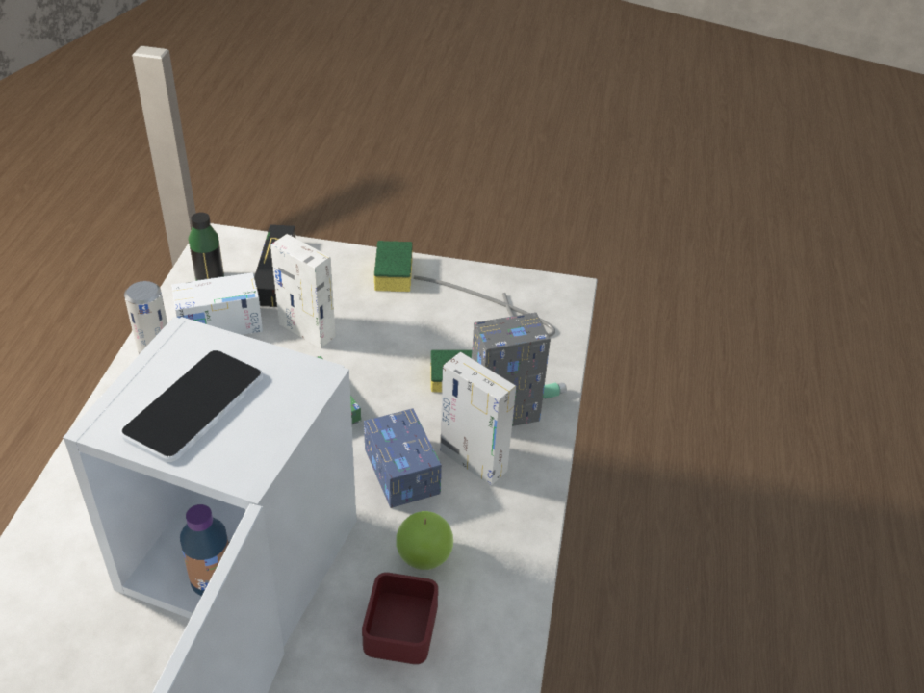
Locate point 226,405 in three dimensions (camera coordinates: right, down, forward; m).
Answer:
(-0.262, 0.066, 1.142)

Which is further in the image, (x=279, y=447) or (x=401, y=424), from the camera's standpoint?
(x=401, y=424)

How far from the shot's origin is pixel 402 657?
4.049 feet

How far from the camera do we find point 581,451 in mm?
2457

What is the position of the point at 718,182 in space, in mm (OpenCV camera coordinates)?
(836, -535, 3348)

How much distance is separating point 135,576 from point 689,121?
9.330 feet

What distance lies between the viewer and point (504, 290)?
5.820 feet

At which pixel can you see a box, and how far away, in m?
(402, 457), 1.401 m

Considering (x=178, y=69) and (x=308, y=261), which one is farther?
(x=178, y=69)

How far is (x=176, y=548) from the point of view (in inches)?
52.47

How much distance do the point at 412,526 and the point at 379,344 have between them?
426 mm

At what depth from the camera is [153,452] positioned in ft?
3.57

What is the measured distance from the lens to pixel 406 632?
126.9 cm

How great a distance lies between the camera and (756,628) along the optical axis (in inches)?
83.29

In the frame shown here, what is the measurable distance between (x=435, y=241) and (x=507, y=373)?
1.64m

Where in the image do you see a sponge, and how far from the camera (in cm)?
(393, 266), 175.0 cm

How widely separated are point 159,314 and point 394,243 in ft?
1.45

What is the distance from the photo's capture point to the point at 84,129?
343.8 centimetres

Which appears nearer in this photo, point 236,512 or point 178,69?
point 236,512
